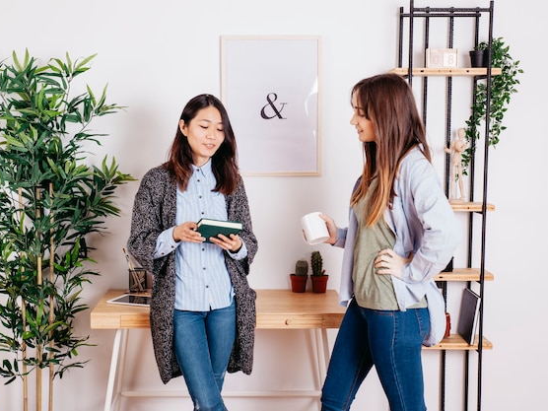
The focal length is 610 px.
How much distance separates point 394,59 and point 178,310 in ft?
4.88

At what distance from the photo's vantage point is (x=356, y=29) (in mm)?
2743

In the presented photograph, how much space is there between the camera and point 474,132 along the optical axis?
272 centimetres

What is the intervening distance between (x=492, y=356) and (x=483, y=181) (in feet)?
2.73

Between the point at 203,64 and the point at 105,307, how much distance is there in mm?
1136

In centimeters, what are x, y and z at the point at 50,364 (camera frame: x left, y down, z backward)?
(98, 70, -268)

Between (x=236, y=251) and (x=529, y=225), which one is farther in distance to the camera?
(x=529, y=225)

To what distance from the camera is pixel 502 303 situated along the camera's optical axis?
2867 mm

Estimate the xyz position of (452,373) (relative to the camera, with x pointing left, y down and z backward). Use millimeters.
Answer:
(-840, 787, -2891)

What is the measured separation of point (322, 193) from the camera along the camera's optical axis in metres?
2.80

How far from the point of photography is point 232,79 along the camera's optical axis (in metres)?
2.73

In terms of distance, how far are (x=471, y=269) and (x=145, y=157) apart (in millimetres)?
1563

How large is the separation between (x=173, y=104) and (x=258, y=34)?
0.49 metres

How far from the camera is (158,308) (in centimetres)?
211

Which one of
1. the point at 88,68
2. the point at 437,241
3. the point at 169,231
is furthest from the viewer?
the point at 88,68

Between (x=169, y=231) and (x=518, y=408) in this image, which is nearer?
(x=169, y=231)

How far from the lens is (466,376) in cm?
284

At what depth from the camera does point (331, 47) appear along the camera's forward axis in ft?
9.01

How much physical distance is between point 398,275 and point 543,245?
1318 millimetres

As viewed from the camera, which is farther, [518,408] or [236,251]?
[518,408]

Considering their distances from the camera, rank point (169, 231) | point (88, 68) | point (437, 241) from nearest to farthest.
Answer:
1. point (437, 241)
2. point (169, 231)
3. point (88, 68)

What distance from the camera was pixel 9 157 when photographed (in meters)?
2.49

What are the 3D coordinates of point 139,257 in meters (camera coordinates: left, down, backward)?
(0.46, 0.18, -2.07)
